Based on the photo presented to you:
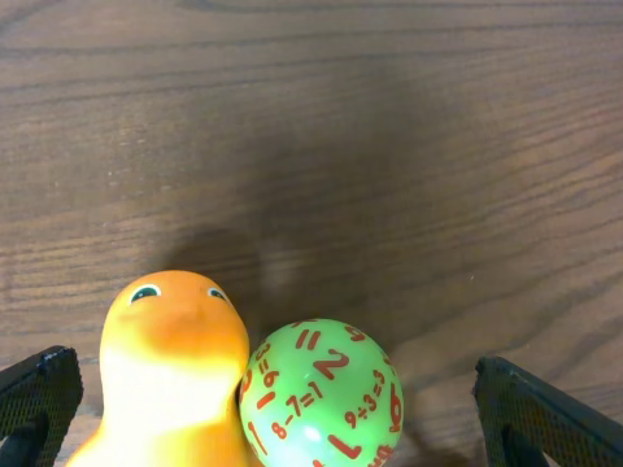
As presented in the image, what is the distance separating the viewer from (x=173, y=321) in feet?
0.496

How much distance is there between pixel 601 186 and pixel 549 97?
5.8cm

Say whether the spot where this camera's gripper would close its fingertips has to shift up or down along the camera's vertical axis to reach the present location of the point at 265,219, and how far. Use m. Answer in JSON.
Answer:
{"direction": "up", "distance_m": 0.042}

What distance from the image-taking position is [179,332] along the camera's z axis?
0.150 metres

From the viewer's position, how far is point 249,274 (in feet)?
0.721

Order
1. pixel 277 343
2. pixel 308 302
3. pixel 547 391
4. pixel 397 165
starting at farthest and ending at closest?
pixel 397 165 → pixel 308 302 → pixel 277 343 → pixel 547 391

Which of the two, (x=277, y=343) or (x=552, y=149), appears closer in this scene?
(x=277, y=343)

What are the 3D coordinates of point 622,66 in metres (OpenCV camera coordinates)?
(0.185, -0.100, 0.267)

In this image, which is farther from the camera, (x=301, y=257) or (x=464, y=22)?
(x=464, y=22)

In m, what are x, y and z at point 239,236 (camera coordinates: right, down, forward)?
(-0.039, 0.002, 0.224)

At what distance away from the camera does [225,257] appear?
0.221 metres

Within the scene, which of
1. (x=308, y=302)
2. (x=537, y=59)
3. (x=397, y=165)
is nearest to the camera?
(x=308, y=302)

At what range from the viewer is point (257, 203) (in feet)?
0.753

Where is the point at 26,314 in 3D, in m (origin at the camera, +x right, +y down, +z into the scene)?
(-0.148, 0.042, 0.206)

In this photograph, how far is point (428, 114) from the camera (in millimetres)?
250

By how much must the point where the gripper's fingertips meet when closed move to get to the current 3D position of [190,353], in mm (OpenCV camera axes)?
(-35, 9, 55)

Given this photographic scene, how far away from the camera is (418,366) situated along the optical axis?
0.215 meters

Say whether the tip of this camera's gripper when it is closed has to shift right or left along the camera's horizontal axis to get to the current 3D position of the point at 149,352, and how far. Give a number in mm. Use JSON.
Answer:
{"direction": "left", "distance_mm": 49}

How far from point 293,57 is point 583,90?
172mm

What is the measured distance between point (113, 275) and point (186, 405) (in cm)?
9.5

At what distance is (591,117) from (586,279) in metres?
0.096

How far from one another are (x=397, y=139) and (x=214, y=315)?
14.8cm

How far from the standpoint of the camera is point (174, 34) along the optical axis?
25.2 centimetres

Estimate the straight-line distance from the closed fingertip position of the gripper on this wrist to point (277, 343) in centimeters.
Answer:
7.1

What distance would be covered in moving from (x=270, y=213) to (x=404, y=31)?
0.142 metres

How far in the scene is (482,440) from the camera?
209 millimetres

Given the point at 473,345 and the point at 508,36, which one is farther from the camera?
the point at 508,36
